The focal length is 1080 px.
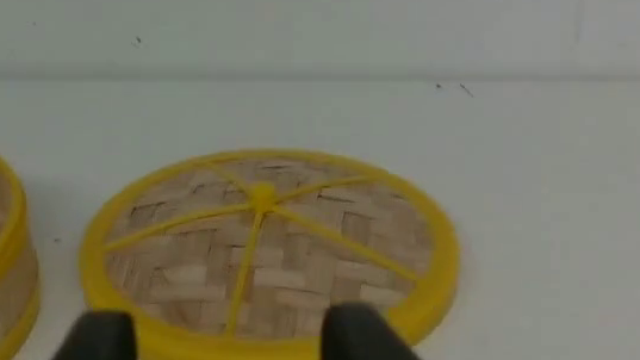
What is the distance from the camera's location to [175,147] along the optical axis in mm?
772

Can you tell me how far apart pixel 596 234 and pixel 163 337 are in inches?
10.69

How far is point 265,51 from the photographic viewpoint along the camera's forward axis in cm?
85.2

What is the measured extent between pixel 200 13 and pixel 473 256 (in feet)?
1.02

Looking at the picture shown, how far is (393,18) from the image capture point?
2.728 feet

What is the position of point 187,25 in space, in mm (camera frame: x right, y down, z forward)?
(-104, -122, 843)

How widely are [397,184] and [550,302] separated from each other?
120 millimetres

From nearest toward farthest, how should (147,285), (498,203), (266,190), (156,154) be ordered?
(147,285) < (266,190) < (498,203) < (156,154)

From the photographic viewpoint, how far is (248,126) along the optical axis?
80.1 cm

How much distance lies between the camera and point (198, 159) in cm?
70.8

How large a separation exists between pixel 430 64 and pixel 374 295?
1.028 feet

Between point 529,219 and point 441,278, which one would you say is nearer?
point 441,278

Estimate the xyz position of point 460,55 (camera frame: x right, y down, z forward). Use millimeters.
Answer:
(107, -96, 848)

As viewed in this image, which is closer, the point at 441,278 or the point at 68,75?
the point at 441,278

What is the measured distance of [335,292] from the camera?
580 millimetres

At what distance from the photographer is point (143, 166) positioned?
0.75 metres

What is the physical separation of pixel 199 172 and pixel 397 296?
6.42 inches

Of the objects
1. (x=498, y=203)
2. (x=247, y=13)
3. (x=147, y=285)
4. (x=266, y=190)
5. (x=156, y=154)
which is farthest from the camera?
(x=247, y=13)

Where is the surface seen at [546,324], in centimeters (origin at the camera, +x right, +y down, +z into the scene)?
(11.7, 7.5, 59.6)

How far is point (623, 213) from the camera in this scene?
692 mm

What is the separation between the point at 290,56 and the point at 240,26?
47 mm

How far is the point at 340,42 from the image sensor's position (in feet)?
2.77

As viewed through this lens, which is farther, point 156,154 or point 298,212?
point 156,154
